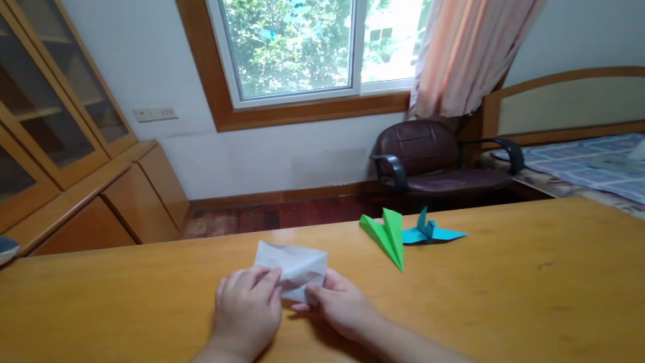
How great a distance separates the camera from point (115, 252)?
1.508 ft

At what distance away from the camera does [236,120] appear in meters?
1.61

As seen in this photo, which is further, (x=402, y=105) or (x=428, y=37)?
(x=402, y=105)

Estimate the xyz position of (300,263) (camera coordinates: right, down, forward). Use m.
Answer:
(-0.031, 0.152, 0.353)

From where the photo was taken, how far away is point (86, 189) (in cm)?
87.5

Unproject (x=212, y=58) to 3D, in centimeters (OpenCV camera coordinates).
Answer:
(-57.5, -83.7, 141.6)

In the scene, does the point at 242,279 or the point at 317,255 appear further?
the point at 317,255

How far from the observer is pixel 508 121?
1940 millimetres

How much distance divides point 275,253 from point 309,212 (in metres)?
1.48

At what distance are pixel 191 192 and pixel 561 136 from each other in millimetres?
2437

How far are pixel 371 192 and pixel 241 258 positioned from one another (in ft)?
5.11

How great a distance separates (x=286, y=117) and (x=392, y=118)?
0.69 m

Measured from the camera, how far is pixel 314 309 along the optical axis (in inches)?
13.95

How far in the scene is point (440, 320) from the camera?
1.254 feet

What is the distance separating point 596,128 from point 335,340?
2389 millimetres

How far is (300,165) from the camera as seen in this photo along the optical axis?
1892 mm

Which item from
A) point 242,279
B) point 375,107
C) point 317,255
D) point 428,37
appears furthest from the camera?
point 375,107

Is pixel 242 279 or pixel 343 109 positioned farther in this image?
pixel 343 109

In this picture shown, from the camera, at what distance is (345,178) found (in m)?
2.04

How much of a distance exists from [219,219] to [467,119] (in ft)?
6.01

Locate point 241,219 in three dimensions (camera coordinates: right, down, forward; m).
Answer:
(-0.579, 0.354, 1.798)

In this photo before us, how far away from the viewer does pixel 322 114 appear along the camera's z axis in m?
1.76

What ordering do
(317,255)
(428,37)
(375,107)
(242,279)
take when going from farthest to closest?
(375,107), (428,37), (317,255), (242,279)
